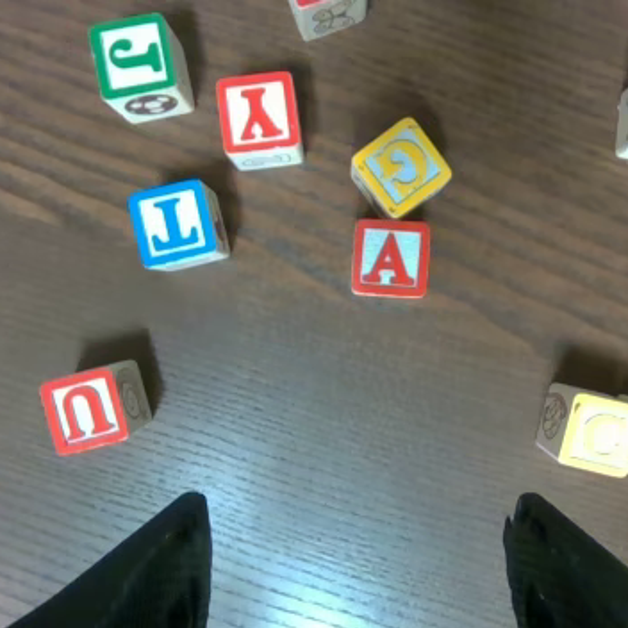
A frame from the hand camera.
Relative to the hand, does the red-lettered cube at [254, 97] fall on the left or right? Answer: left
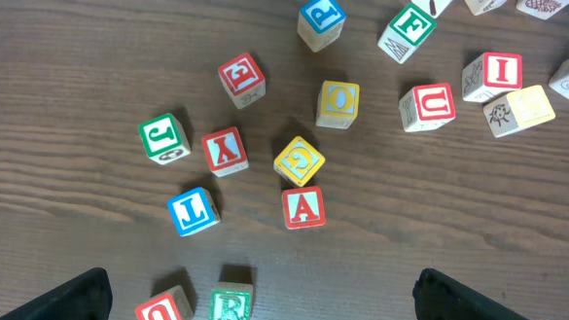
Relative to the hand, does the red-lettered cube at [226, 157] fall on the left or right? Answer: left
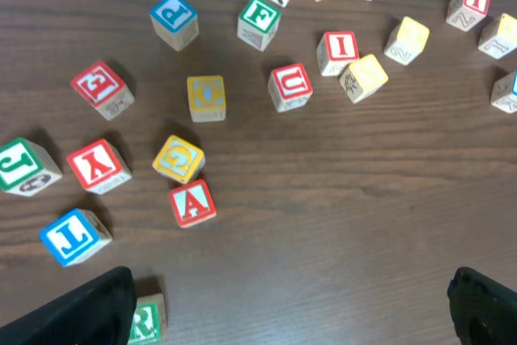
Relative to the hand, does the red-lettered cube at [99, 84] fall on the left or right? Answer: left
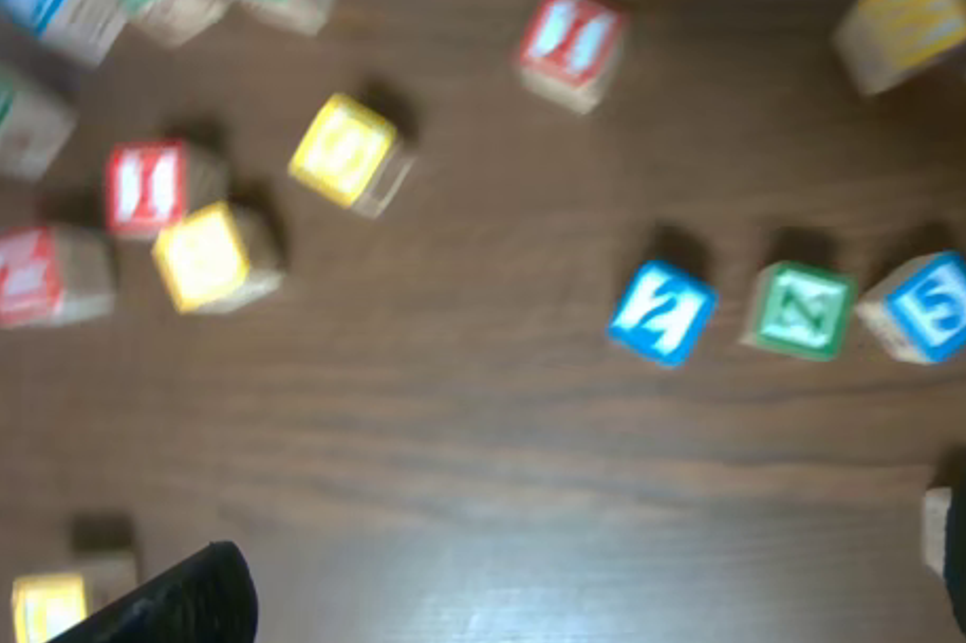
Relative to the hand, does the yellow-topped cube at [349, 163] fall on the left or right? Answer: left
